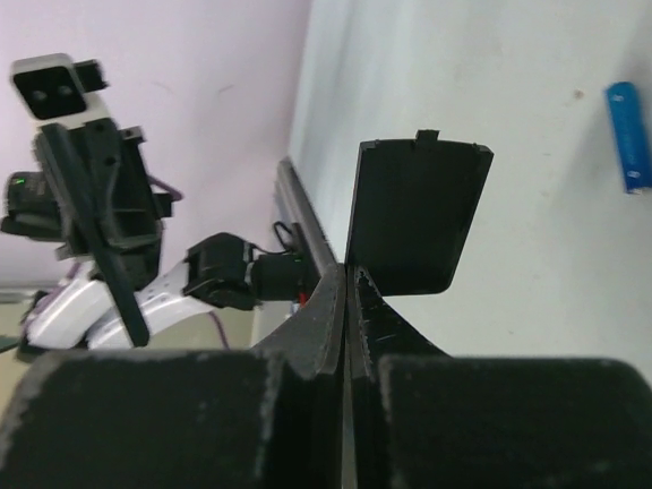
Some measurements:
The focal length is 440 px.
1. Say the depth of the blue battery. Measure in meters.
approximately 0.168 m
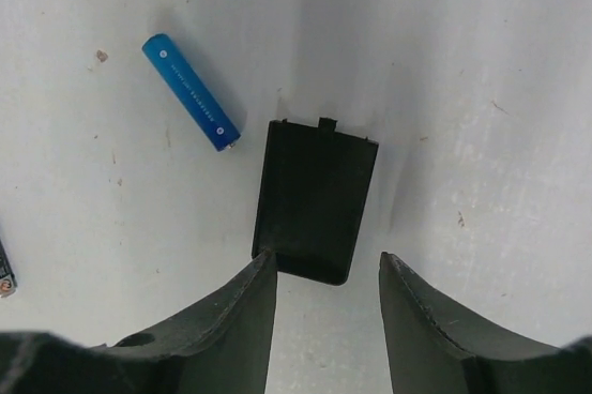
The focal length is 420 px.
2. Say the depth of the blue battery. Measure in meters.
approximately 0.139 m
